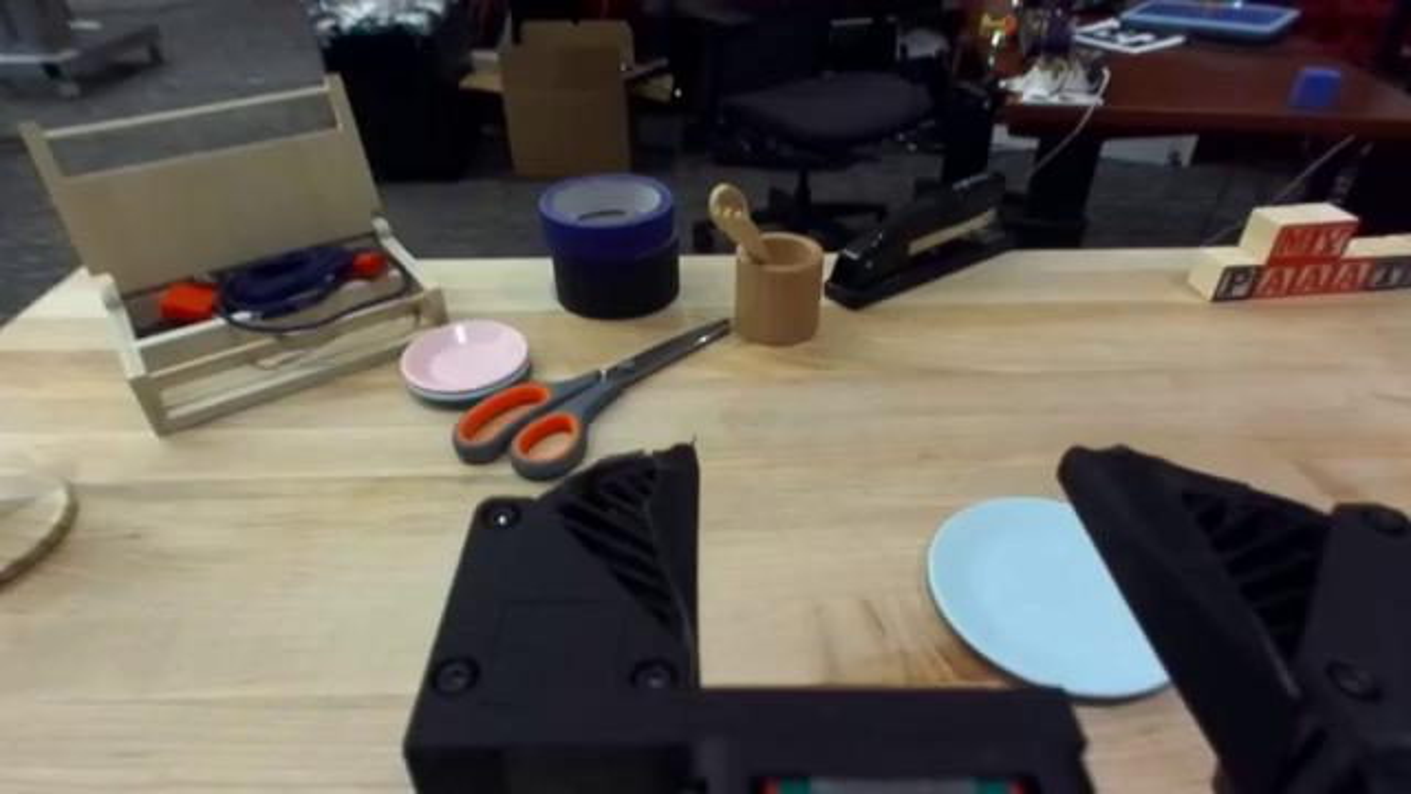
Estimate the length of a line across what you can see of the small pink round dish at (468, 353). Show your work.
Physical size ≈ 7.9 cm
Edge pixels: (402, 356), (525, 356)
Size in pixels = 525 − 402 = 123 px
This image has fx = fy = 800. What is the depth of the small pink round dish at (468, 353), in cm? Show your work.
Depth = focal length × physical size / size in pixels = 800 × 7.9 / 123 = 51.4 cm
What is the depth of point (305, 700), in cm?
33.3
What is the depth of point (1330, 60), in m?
1.500
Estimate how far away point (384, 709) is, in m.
0.330
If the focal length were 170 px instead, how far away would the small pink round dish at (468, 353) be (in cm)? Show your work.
Depth = focal length × physical size / size in pixels = 170 × 7.9 / 123 = 10.9 cm
